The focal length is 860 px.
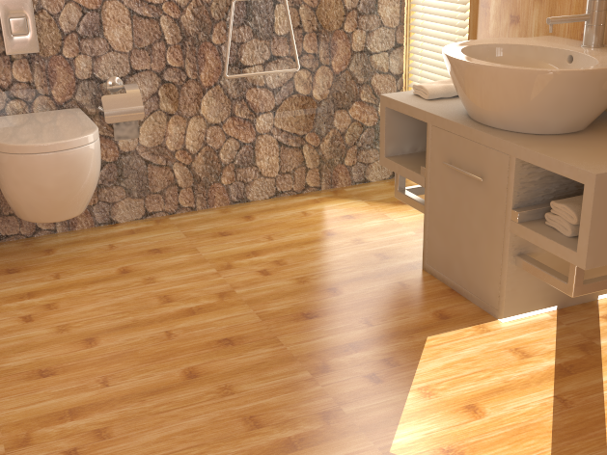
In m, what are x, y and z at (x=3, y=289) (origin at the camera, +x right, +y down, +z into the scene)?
(-1.06, 0.22, 3.00)

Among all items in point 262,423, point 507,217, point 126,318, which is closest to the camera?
point 262,423

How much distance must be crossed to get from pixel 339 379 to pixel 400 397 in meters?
0.19

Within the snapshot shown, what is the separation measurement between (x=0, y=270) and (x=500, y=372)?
187 cm

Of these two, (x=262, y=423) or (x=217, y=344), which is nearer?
(x=262, y=423)

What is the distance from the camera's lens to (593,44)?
2739 mm

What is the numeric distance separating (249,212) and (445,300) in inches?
45.7

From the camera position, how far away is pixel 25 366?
2.48 m

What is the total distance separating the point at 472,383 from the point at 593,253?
47 cm

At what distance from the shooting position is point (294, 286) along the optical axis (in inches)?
117

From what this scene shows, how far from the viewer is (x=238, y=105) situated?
3638 mm

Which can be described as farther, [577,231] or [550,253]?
[550,253]

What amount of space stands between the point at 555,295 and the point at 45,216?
5.85 ft

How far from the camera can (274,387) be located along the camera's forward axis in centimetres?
234

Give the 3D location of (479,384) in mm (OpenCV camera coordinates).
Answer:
(481, 429, 2326)

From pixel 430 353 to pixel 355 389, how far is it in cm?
30

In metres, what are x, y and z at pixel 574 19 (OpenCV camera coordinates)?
(0.84, -0.64, 2.70)

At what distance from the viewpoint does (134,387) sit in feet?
7.72

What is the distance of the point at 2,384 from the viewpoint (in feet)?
7.82

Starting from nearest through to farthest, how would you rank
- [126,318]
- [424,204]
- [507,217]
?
[507,217]
[126,318]
[424,204]

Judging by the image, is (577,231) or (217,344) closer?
(577,231)

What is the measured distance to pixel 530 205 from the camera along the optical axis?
2.56 m

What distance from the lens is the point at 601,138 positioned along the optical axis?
251cm
